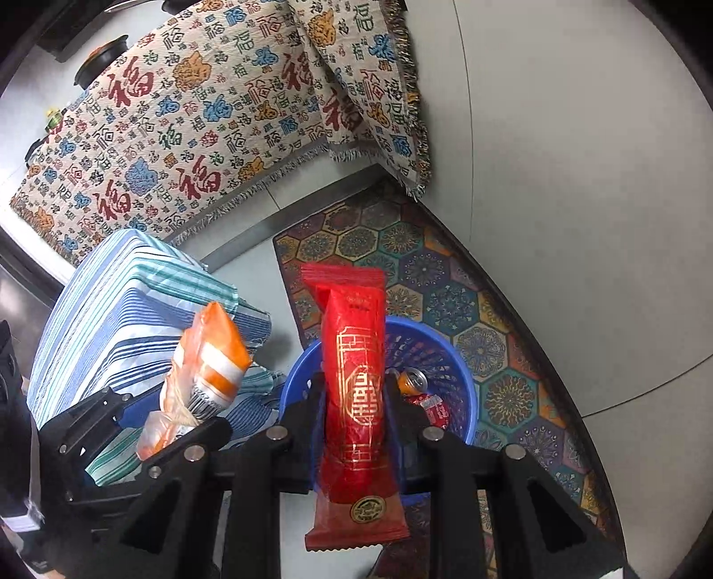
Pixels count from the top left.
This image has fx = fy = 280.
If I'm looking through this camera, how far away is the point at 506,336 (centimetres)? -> 53.3
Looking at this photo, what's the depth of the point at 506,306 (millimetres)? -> 501
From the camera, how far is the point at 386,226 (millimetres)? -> 777
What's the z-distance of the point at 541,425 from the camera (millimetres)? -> 422
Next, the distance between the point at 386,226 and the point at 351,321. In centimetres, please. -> 71.7
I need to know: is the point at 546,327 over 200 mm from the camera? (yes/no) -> Yes.
